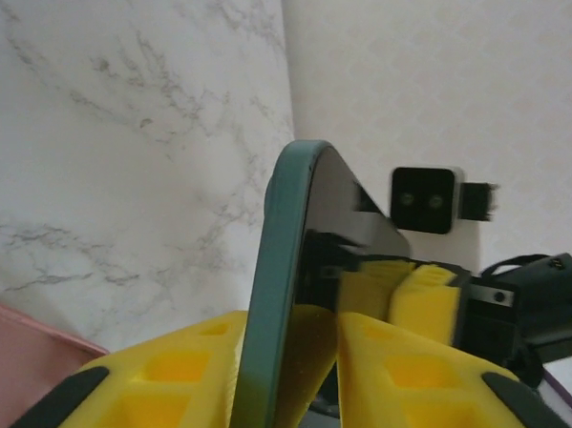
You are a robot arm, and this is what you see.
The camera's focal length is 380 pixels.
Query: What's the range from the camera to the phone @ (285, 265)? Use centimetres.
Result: The scene depth at the phone @ (285, 265) is 6.8cm.
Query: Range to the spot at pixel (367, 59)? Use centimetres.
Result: The scene depth at the spot at pixel (367, 59) is 65.1cm.
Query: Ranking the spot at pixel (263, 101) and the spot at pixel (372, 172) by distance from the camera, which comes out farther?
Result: Of the spot at pixel (263, 101) and the spot at pixel (372, 172), the more remote from the camera is the spot at pixel (372, 172).
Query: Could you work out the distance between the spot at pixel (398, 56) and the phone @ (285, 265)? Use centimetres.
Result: The spot at pixel (398, 56) and the phone @ (285, 265) are 66.2cm apart.
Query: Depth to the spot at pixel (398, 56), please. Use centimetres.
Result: The camera is separated from the spot at pixel (398, 56) by 63.6cm.
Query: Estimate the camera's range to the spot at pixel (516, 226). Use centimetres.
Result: Seen from the camera, the spot at pixel (516, 226) lies at a depth of 61.3cm.
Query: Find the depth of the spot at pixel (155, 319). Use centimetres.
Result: Seen from the camera, the spot at pixel (155, 319) lies at a depth of 25.7cm.
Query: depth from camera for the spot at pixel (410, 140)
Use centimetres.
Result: The range from the camera to the spot at pixel (410, 140) is 64.5cm.
